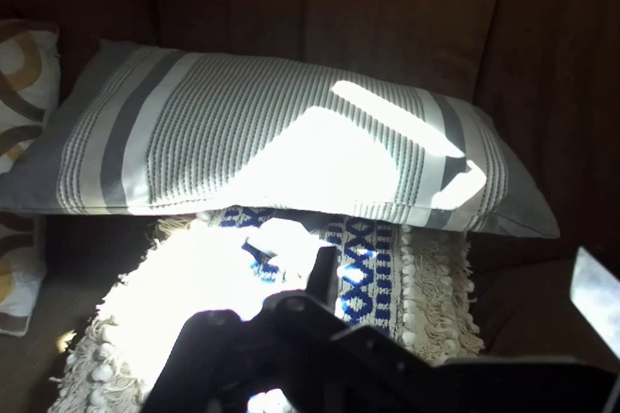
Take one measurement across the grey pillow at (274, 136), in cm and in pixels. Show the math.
Physical size ≈ 56.4 cm
Opposite edges: (47, 126), (508, 148)
Apparent size = √((508 - 47)² + (148 - 126)²) = 462 px
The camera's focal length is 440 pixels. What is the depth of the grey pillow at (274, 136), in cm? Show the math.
Depth = focal length × physical size / apparent size = 440 × 56.4 / 462 = 53.7 cm
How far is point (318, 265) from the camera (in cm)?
13.9
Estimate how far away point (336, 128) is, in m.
0.501
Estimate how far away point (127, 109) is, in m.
0.525
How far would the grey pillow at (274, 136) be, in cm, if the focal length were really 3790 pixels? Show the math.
Depth = focal length × physical size / apparent size = 3790 × 56.4 / 462 = 462.7 cm
